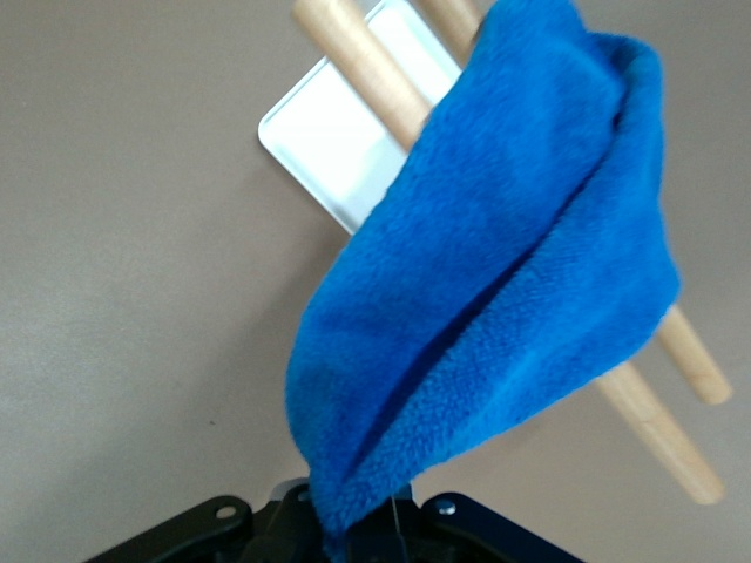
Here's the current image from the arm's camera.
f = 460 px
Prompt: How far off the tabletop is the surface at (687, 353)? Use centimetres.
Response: It's 9.9 cm up.

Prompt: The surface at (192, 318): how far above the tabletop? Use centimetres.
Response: It's 0.0 cm up.

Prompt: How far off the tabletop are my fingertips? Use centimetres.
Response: The drop is 11.8 cm.

